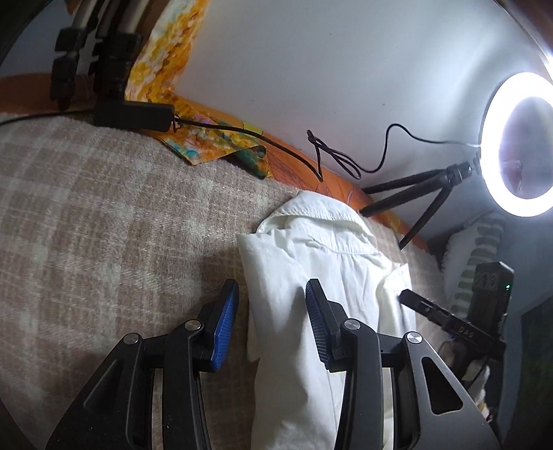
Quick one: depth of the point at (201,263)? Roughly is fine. 12 centimeters.
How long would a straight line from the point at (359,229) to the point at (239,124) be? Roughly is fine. 18 centimeters.
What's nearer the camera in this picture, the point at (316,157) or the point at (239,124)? The point at (239,124).
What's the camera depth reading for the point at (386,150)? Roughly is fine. 28 centimeters.
